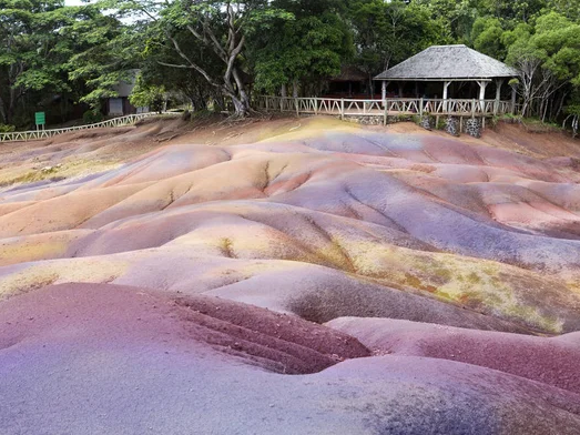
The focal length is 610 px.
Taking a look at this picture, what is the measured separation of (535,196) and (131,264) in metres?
19.5

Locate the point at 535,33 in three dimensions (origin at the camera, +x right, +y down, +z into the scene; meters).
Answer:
(19.40, -14.53, 48.37)

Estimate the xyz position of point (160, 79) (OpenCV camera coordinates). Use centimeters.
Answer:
(-1086, -1155, 5098)

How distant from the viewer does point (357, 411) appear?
7.07 m

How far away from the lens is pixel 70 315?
1011 centimetres

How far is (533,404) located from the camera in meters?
7.83

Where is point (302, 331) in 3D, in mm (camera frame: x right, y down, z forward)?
(215, 2006, 10759)

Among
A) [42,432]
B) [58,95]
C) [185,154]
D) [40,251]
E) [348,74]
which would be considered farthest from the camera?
[58,95]

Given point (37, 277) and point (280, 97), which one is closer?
point (37, 277)

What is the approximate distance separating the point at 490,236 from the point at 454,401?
15442 mm

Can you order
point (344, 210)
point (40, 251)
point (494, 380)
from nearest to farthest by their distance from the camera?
point (494, 380)
point (40, 251)
point (344, 210)

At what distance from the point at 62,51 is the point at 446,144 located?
37160mm

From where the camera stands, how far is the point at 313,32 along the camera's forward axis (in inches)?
1678

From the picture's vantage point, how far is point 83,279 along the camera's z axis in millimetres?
14813

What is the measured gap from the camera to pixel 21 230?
24.8m

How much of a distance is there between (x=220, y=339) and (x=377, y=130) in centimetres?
3385

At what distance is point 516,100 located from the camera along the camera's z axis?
50586mm

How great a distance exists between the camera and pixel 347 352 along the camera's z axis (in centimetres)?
1035

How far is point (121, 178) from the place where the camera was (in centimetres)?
3205

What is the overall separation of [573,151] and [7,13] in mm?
49240

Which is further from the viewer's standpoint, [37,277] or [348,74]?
[348,74]

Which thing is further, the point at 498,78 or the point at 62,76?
the point at 62,76

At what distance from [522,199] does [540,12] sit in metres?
33.3
